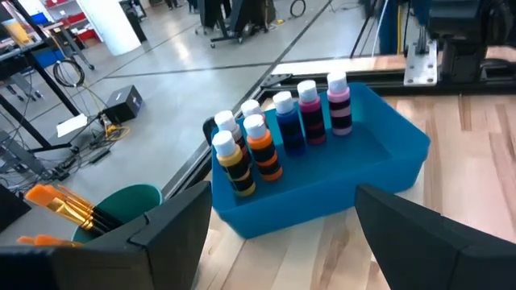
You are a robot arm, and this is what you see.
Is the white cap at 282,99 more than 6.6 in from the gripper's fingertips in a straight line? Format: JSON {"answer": true}
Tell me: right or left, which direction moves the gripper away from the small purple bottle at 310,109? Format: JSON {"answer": "left"}
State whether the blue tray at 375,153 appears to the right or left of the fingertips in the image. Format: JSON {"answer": "right"}
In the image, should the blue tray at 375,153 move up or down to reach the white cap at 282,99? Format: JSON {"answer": "up"}
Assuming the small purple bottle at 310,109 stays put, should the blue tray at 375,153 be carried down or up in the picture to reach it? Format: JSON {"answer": "up"}
